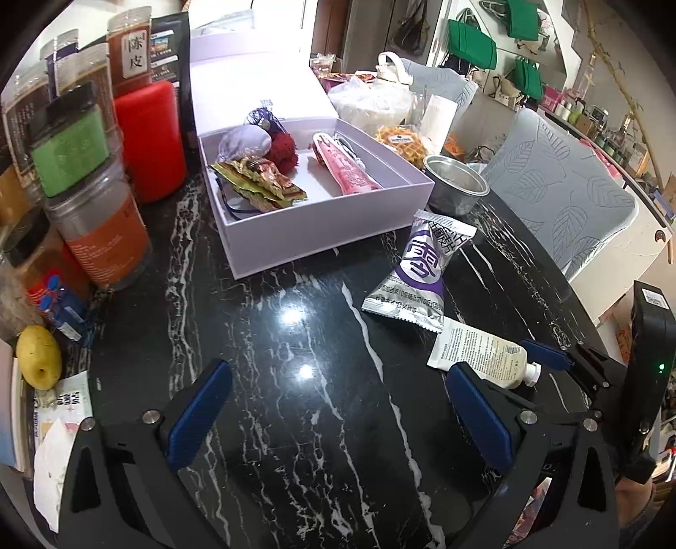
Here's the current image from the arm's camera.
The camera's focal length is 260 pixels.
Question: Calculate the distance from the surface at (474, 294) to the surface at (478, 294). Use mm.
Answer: 7 mm.

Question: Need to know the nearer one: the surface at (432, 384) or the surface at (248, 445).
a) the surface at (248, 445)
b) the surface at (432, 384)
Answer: a) the surface at (248, 445)

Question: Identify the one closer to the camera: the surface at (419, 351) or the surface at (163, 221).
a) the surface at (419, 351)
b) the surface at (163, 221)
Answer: a) the surface at (419, 351)

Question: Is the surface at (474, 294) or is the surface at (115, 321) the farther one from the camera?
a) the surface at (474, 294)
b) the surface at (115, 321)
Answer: a) the surface at (474, 294)

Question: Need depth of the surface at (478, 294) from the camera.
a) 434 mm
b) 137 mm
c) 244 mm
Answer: c) 244 mm

